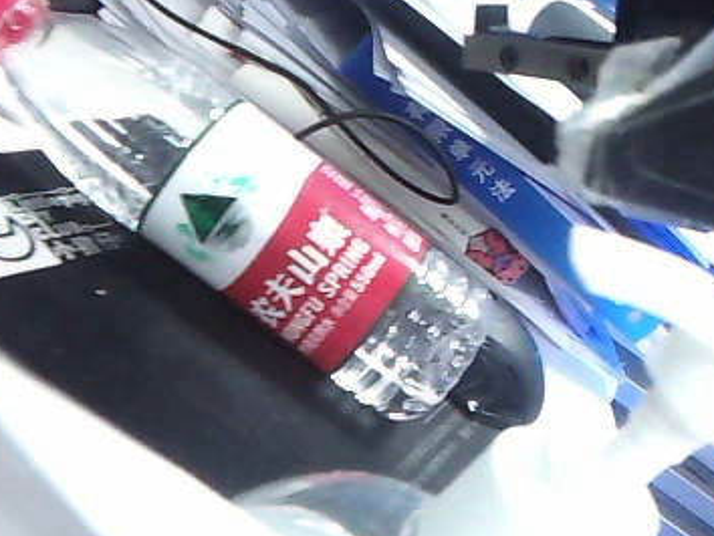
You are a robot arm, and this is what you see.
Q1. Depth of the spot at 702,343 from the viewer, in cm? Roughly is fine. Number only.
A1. 11

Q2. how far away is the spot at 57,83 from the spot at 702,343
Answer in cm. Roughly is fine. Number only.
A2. 28

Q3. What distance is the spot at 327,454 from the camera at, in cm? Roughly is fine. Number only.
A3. 32

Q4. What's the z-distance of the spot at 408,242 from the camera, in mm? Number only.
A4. 338

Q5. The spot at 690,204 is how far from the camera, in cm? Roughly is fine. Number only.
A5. 14

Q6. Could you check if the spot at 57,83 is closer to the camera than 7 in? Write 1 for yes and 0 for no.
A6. 0

